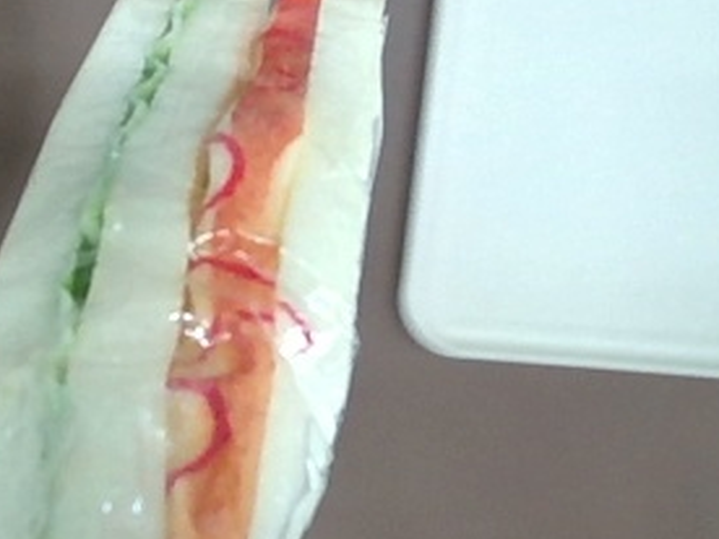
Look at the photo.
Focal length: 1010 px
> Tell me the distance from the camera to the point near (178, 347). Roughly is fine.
12 cm.
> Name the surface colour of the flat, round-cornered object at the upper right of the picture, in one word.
White
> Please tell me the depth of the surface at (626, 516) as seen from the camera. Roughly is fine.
59 cm.
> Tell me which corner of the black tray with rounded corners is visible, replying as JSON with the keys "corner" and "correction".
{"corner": "bottom left", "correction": "The flat object with rounded corners is white, not black."}
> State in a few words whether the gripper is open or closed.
Can't tell; no gripper visible
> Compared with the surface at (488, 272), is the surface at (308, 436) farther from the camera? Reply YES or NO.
NO.
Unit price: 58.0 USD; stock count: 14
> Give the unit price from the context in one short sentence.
The unit price is 58.0 USD.
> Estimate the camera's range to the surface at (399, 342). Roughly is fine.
55 cm.
